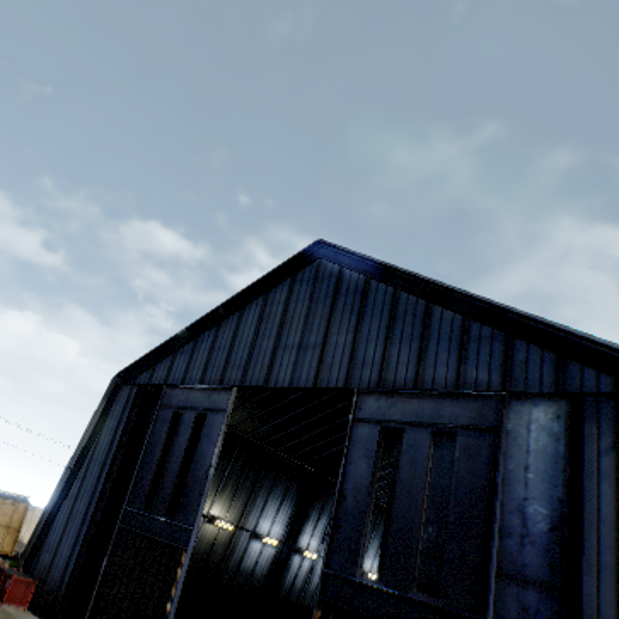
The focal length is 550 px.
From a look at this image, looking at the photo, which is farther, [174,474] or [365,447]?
[174,474]

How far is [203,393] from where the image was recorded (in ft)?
74.8

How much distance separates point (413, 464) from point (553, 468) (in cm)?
347

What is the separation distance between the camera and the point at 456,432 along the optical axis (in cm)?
1595

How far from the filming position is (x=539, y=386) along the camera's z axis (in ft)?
50.8

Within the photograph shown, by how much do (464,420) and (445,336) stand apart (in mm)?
2811

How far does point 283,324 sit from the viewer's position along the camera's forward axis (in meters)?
22.2

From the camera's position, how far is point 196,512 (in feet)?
65.4

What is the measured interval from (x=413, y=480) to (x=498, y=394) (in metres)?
3.28

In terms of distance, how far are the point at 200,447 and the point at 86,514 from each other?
293 inches

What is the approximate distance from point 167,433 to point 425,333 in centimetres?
1247

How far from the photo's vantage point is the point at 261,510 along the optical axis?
3608 centimetres

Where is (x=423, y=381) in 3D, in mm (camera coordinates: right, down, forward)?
(3301, 2219, 17447)

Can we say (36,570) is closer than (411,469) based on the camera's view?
No

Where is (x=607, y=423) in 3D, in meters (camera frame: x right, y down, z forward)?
(6.81, 2.70, 14.22)

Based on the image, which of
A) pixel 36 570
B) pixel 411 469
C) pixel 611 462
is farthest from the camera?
pixel 36 570

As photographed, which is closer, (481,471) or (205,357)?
(481,471)

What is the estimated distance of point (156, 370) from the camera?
84.9 ft

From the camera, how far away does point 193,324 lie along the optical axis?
25291mm

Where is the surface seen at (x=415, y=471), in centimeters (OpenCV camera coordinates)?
(279, 456, 1607)

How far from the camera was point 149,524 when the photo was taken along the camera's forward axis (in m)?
21.0

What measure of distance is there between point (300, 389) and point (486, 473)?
7.01 m

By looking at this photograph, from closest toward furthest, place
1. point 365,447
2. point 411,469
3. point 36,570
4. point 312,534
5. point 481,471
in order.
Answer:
point 481,471 → point 411,469 → point 365,447 → point 36,570 → point 312,534
